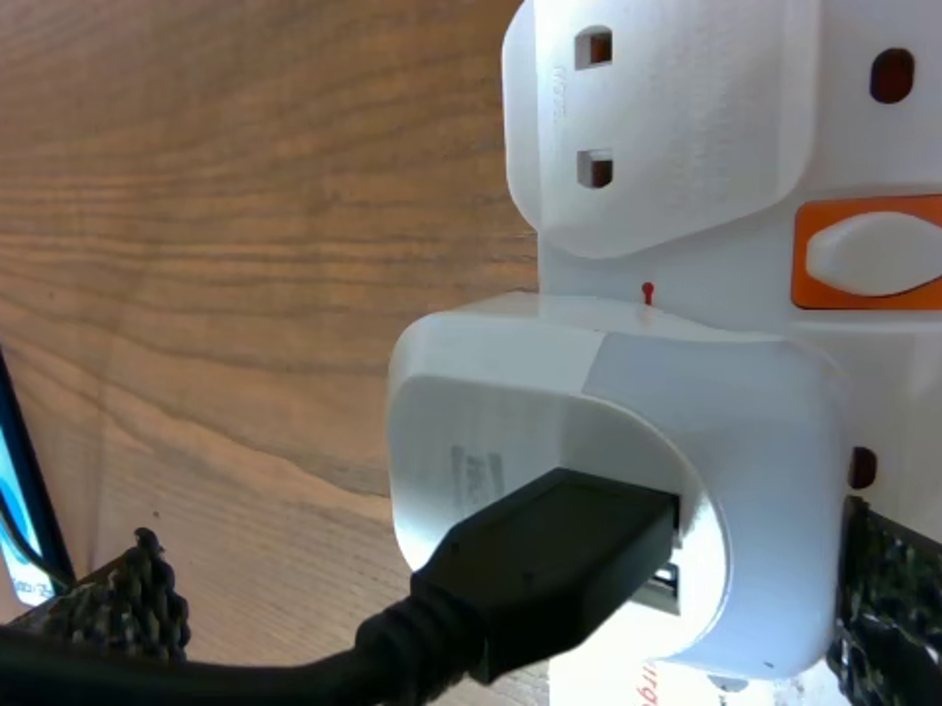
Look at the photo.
Prompt: How big is the sideways gap from the hand to the phone, and which way, in meters? A rough figure will do. Format: JSON Positive means right.
Response: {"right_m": -0.25}

Prompt: How far forward is the phone, measured from the fingertips along where the gripper points, in meters? A rough figure will do. Format: JSON
Response: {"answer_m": 0.22}

